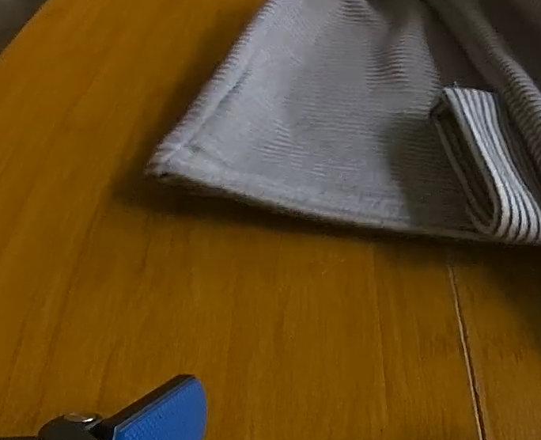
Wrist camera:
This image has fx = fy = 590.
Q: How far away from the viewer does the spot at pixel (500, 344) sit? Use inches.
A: 7.1 in.
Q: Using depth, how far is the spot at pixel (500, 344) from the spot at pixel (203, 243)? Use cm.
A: 11.5 cm.
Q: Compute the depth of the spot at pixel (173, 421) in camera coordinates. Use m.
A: 0.125 m.
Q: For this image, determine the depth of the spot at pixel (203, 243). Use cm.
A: 22.6 cm.
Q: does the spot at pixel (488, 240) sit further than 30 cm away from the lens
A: Nope.
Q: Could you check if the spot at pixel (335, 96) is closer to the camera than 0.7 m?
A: Yep.
